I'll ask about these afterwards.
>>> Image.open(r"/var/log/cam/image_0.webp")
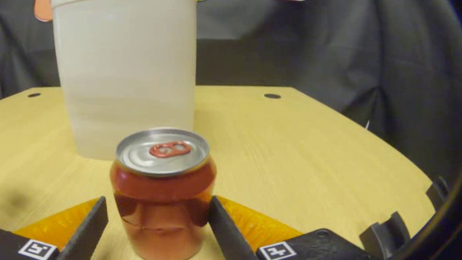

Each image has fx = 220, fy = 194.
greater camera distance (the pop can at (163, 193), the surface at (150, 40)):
the surface at (150, 40)
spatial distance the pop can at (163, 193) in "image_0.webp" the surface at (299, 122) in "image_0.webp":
17.2 inches
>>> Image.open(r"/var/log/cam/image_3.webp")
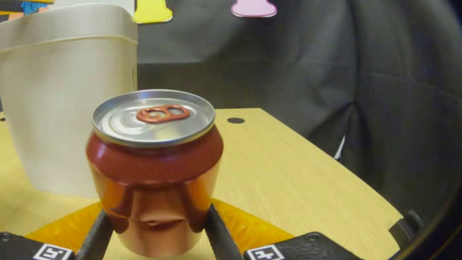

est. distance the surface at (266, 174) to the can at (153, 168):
13.3 inches
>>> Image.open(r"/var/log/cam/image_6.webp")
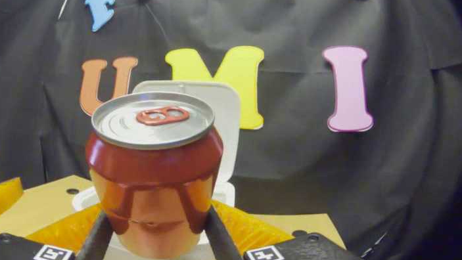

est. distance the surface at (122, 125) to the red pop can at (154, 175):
1.1 inches
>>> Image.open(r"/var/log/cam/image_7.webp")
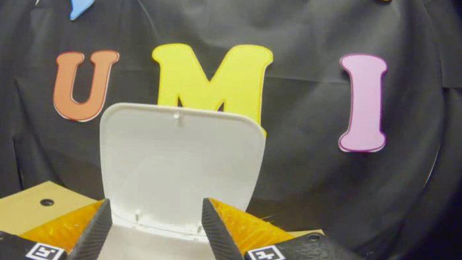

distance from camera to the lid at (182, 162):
9.2 inches
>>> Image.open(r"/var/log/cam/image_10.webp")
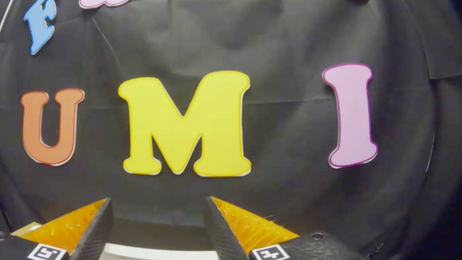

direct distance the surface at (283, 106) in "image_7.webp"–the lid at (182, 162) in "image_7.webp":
15.5 inches
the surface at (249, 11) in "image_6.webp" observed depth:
25.3 inches
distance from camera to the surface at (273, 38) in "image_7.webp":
21.0 inches
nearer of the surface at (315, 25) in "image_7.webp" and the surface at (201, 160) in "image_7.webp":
the surface at (201, 160) in "image_7.webp"
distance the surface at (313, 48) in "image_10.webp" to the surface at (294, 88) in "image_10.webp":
5.6 inches
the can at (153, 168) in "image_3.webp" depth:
2.9 inches
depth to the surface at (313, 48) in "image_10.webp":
19.9 inches
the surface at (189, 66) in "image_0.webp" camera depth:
10.2 inches
